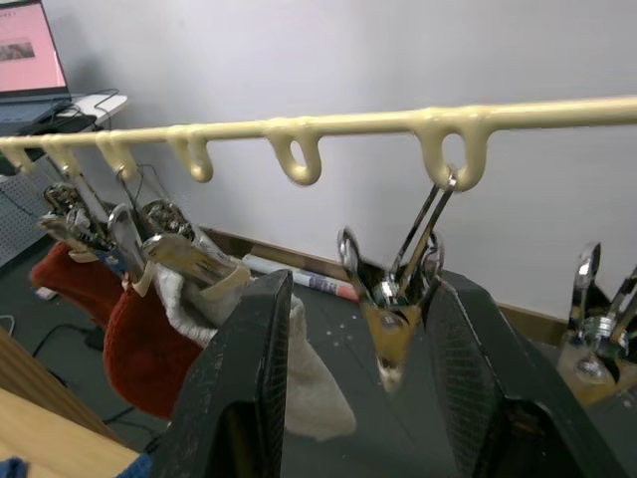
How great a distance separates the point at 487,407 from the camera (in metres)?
0.063

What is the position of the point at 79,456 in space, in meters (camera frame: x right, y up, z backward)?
(-0.186, -0.169, -0.295)

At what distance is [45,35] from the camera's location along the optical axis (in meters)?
0.904

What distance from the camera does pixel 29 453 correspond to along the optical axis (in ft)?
0.991

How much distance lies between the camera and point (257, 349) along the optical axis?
68 millimetres

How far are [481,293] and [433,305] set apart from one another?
0.050 ft

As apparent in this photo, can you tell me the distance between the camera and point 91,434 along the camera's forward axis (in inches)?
12.03

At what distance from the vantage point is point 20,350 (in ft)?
1.424

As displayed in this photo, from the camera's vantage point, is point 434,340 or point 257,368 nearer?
point 257,368

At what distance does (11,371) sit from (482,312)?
52.2 centimetres

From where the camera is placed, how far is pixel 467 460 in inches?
2.81

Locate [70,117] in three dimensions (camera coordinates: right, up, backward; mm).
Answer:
(-598, 292, -913)

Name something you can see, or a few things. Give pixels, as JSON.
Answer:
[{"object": "metal clip", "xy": [398, 299]}]

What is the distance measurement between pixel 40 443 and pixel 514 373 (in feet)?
1.253

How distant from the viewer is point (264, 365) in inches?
2.56
